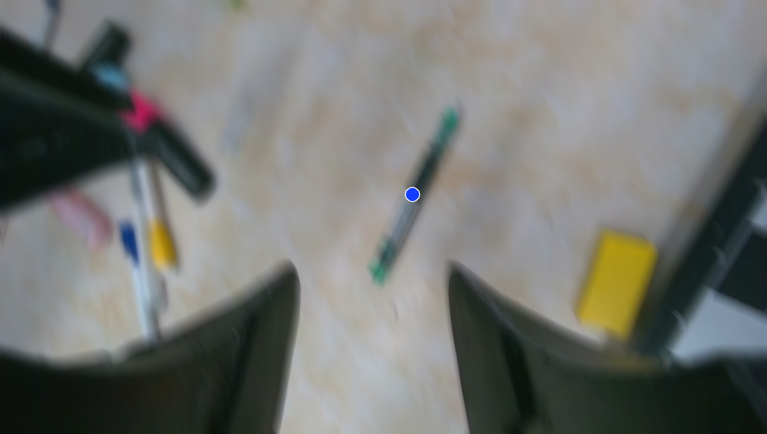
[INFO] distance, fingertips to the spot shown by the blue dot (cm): 10.9
